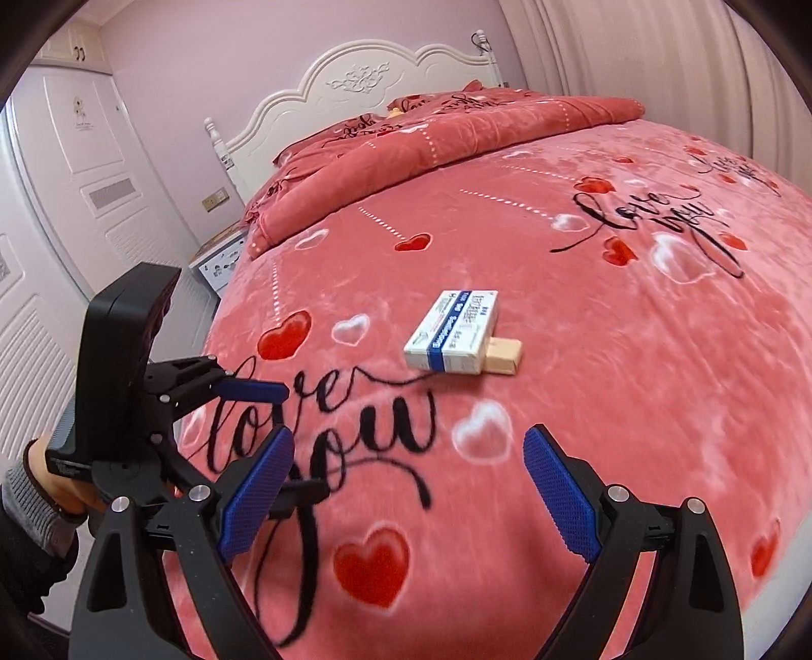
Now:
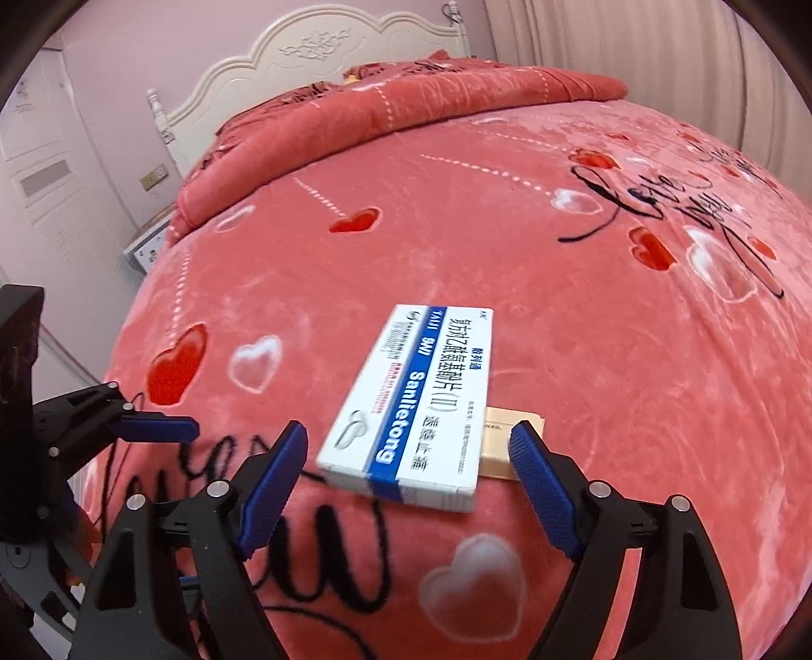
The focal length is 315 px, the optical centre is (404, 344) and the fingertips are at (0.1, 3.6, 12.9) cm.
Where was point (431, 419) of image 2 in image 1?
[458, 332]
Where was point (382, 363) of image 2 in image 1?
[434, 315]
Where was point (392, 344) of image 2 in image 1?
[439, 308]
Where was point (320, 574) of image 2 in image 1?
[393, 434]
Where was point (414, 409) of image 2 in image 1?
[451, 329]
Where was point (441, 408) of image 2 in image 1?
[463, 328]
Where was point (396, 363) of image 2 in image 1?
[442, 314]
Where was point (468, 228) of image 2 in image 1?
[490, 246]
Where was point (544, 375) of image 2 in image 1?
[526, 325]
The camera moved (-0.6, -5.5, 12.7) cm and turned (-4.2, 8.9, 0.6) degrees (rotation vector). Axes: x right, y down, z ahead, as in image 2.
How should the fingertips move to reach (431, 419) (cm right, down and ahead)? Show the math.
Same point in image 1: (458, 332)
Lens distortion: small
With the camera's turn undone = (458, 332) rotated by (4.2, -8.9, -0.6) degrees = (408, 309)
Disparity in y = 309 − 419 = -110 px
Pixels from centre = 309 − 344 = -35 px
Depth = (focal length × move down − pixels from centre × move ahead) ÷ disparity = (315 × (-5.5) − (-35) × 12.7) ÷ (-110) = (-1732.5 − (-444.5)) ÷ (-110) = -1288 ÷ (-110) = 11.7 cm
Right of the camera = (x − centre x) × depth ÷ focal length = (431 − 404) × 11.7 ÷ 315 = 1.0 cm
Down from the camera = (y − centre y) × depth ÷ focal length = (419 − 344) × 11.7 ÷ 315 = 2.8 cm
From the fingertips = (right, down, depth) − fingertips = (1.0, 2.8, 11.7) − (0.1, 3.6, 12.9) = (0.9, -0.8, -1.2) cm
If I closed now, would that point be between the fingertips? maybe
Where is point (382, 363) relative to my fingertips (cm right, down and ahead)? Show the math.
Same point in image 1: (434, 315)
Lens distortion: small
With the camera's turn undone = (434, 315) rotated by (4.2, -8.9, -0.6) degrees = (385, 292)
Disparity in y = 292 − 363 = -71 px
Pixels from centre = 292 − 344 = -52 px
Depth = (focal length × move down − pixels from centre × move ahead) ÷ disparity = (315 × (-5.5) − (-52) × 12.7) ÷ (-71) = (-1732.5 − (-660.4)) ÷ (-71) = -1072.1 ÷ (-71) = 15.1 cm
Right of the camera = (x − centre x) × depth ÷ focal length = (382 − 404) × 15.1 ÷ 315 = -1.1 cm
Down from the camera = (y − centre y) × depth ÷ focal length = (363 − 344) × 15.1 ÷ 315 = 0.9 cm
From the fingertips = (right, down, depth) − fingertips = (-1.1, 0.9, 15.1) − (0.1, 3.6, 12.9) = (-1.2, -2.7, 2.2) cm
If I closed now, would that point be between the fingertips? no
